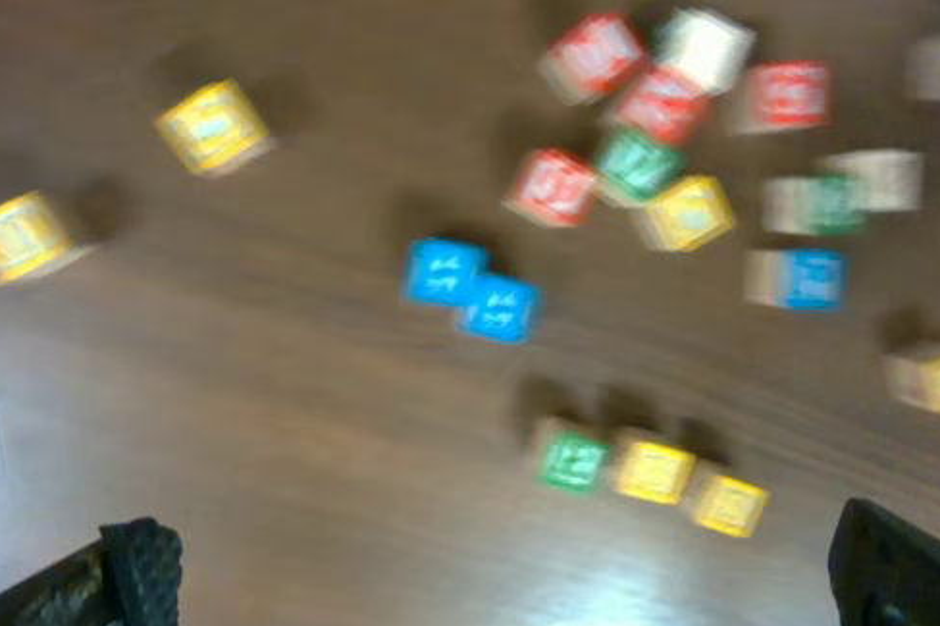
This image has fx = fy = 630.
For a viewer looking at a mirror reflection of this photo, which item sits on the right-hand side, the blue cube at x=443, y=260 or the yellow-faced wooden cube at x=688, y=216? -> the blue cube
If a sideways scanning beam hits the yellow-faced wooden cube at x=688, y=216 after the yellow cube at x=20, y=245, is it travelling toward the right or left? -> right
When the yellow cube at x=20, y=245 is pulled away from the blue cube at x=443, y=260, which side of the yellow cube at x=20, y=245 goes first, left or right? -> left
